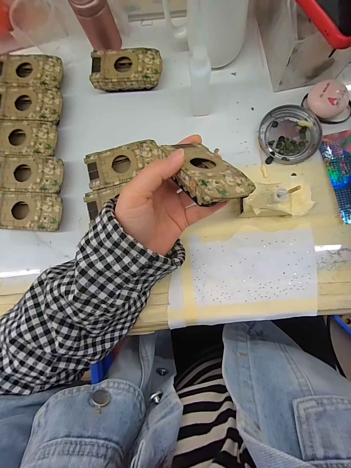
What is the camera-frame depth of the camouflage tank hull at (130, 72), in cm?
30.4
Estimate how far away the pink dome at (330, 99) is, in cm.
28.0
